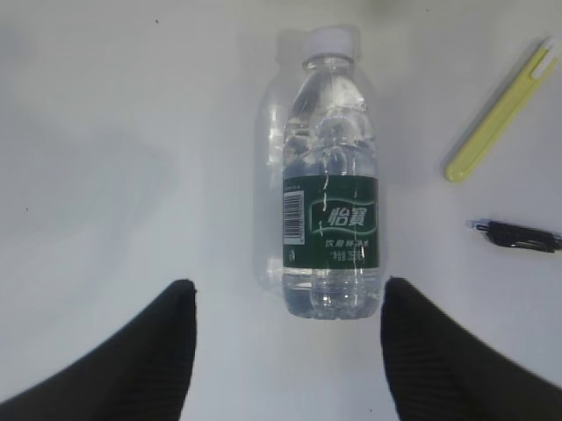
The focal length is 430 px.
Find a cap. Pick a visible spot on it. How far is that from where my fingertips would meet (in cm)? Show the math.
Where the fingertips would meet: at (289, 310), depth ≈ 12.0 cm
Cap: at (330, 39), depth ≈ 27.0 cm
Forward = object depth - fingertip depth = 27.0 - 12.0 = 15.0 cm
Right of the fingertips ≈ 2.8 cm
Down from the fingertips ≈ -12.9 cm
Straight-line distance = √(forward² + right² + down²) = √(15.0² + 2.8² + (-12.9)²) = 20.0 cm
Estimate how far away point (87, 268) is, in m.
0.291
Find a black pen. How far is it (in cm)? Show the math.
Location: (507, 236)
Edges: (515, 247), (519, 227)
Span in pixels = √((519 - 515)² + (247 - 227)²) = 20 px
Real span ≈ 1.5 cm
Depth = focal length × real span / span in pixels = 430 × 1.5 / 20 = 32.2 cm
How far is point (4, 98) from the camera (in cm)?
29.7
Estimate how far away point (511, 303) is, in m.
0.305
